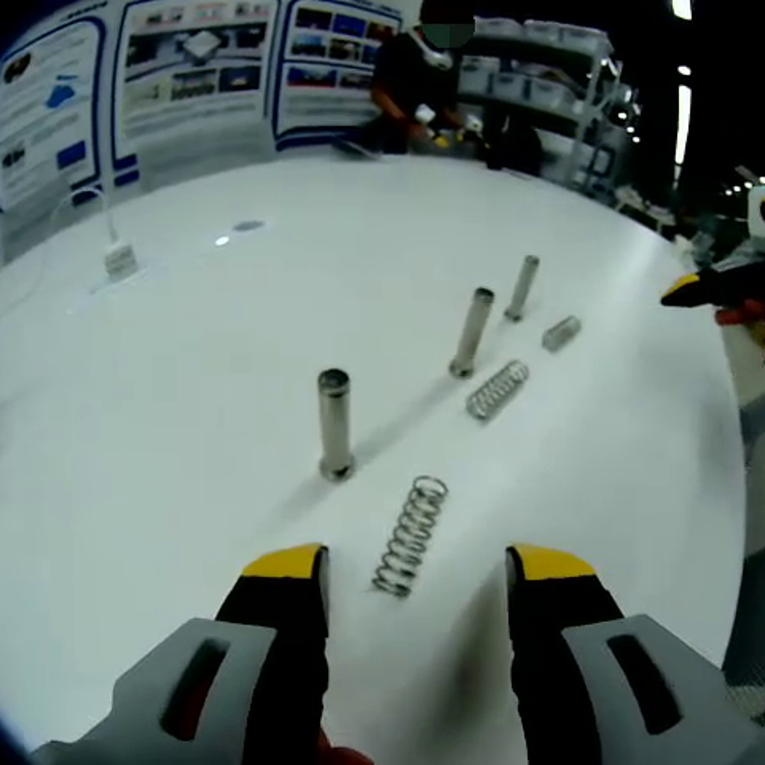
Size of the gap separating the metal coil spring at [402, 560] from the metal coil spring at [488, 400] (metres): 0.05 m
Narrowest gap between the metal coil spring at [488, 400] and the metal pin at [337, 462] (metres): 0.07 m
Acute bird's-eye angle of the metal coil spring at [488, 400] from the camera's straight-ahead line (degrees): 42°
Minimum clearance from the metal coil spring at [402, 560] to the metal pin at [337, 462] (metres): 0.03 m
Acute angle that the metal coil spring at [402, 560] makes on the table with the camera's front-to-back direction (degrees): 18°
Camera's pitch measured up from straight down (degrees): 46°
